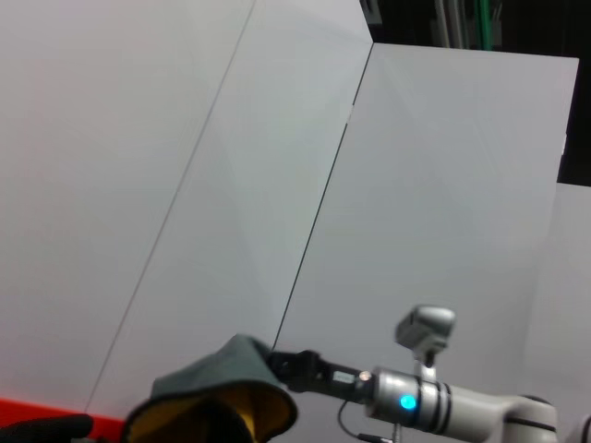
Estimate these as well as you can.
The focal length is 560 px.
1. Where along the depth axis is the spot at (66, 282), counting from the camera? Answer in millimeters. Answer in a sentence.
The distance between the lens and the spot at (66, 282) is 558 millimeters.
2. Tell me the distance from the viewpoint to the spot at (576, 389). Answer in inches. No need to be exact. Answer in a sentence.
In camera coordinates, the spot at (576, 389) has a depth of 44 inches.
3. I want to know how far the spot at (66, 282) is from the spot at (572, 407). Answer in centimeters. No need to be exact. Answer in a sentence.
Between the spot at (66, 282) and the spot at (572, 407), the distance is 98 centimeters.
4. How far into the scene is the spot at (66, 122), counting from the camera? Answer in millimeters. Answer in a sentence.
The z-distance from the camera to the spot at (66, 122) is 523 millimeters.
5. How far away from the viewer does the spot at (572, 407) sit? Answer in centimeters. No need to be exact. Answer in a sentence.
The spot at (572, 407) has a depth from the camera of 110 centimeters.
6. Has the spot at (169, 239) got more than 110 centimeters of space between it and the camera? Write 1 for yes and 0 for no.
0
